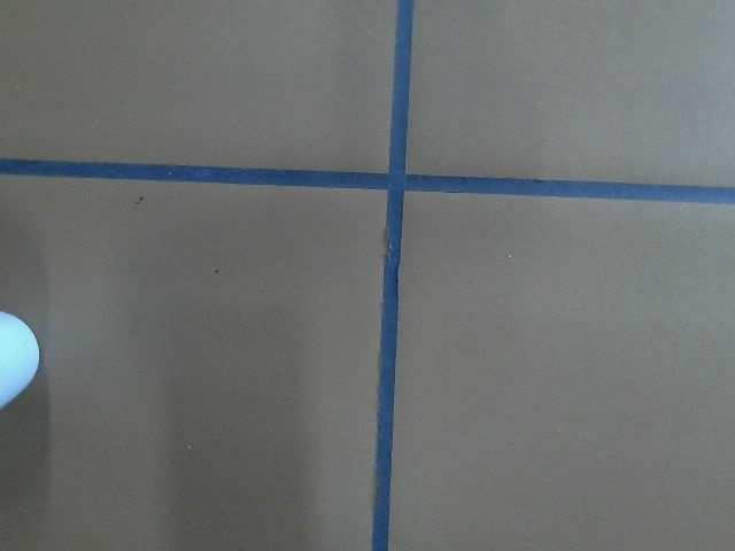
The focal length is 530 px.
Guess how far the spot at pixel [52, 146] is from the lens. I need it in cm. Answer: 33.0 cm
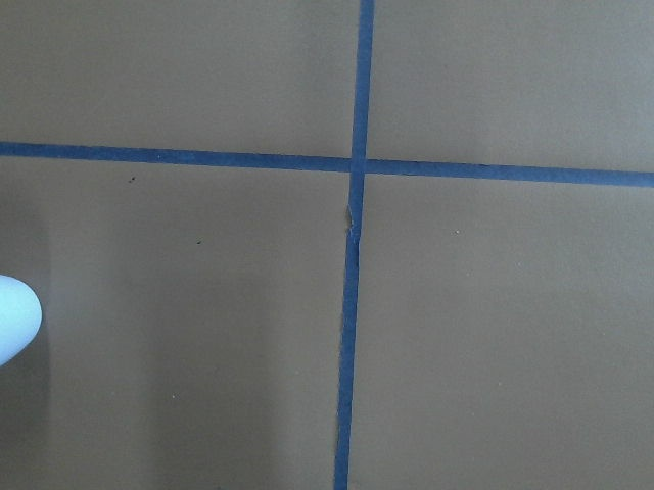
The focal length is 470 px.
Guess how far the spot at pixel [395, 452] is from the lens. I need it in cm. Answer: 33.8 cm
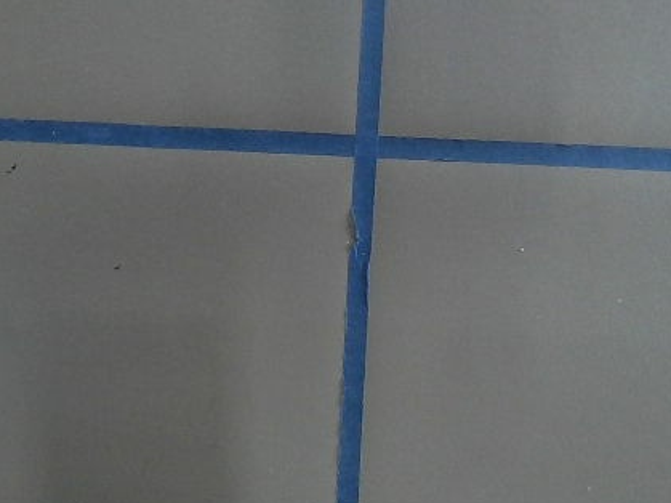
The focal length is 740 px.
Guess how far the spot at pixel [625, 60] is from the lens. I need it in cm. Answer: 33.6 cm
